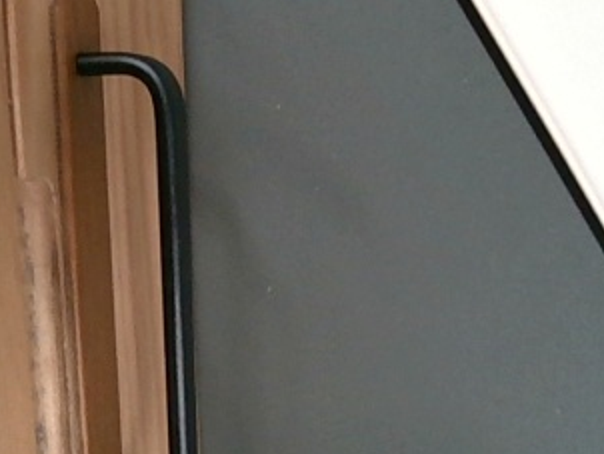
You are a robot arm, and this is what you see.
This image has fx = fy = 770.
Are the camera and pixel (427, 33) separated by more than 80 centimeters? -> Nope.
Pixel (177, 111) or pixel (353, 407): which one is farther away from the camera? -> Pixel (353, 407).
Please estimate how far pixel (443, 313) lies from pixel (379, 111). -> 9.9 centimeters.
